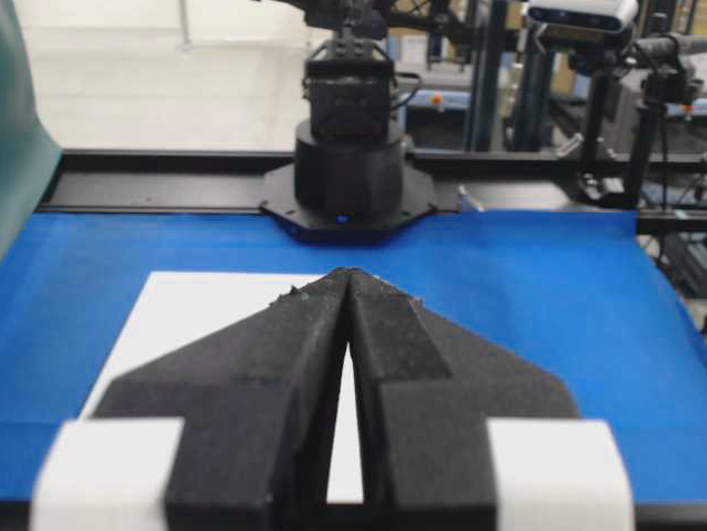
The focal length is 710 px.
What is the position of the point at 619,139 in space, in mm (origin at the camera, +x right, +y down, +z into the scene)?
(1168, -555, 3137)

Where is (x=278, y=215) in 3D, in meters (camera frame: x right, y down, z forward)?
(-0.082, -0.055, 0.783)

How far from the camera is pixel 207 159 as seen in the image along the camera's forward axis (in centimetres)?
92.1

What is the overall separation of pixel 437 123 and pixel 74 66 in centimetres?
199.1

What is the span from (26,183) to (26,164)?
0.094 ft

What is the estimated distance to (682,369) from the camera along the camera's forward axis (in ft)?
0.325

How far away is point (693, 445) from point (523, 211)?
72.9cm

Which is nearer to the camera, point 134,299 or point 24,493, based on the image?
point 24,493

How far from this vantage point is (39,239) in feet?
2.457

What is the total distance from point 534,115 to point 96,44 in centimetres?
292.7

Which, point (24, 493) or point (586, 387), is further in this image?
point (586, 387)

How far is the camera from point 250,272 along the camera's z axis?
701mm

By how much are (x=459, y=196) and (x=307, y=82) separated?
0.758 feet

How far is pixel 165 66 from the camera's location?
3774mm

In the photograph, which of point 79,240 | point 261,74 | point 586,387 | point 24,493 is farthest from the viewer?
point 261,74

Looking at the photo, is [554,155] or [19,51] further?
[554,155]

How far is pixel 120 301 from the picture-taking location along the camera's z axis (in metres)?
0.648

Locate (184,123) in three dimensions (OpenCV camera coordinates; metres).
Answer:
(-0.735, -0.619, 3.085)

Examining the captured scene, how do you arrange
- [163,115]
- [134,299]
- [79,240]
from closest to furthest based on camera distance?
[134,299]
[79,240]
[163,115]

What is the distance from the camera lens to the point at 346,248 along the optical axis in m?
0.746

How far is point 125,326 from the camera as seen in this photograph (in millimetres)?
120

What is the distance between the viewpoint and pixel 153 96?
10.943ft

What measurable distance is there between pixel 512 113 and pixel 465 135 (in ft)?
0.575
